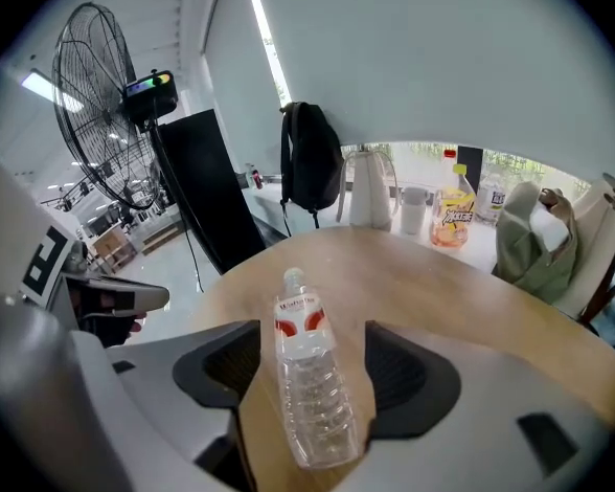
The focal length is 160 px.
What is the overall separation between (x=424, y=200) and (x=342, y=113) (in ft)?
1.556

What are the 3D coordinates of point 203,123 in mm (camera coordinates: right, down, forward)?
(-559, -659, 638)

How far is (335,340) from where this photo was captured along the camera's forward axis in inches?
6.90

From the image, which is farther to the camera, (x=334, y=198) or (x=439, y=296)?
(x=334, y=198)

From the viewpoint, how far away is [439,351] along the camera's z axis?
4.3 centimetres

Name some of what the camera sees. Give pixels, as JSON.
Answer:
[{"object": "oval wooden table", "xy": [464, 293]}]

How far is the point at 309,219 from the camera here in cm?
71.2

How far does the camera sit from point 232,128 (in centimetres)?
137.5

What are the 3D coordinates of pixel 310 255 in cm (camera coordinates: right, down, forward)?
(0.5, 2.1, 32.8)

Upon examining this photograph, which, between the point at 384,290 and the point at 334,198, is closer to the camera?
the point at 384,290

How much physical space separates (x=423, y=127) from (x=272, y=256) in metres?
0.550

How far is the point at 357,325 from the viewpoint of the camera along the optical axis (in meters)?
0.185

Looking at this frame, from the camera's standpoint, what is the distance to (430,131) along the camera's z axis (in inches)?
12.57

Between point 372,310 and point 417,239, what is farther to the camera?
point 417,239

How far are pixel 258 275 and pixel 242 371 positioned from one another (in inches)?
10.04

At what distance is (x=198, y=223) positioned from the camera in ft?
1.693

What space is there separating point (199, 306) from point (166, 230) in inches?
116.59

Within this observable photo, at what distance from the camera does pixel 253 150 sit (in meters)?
1.256
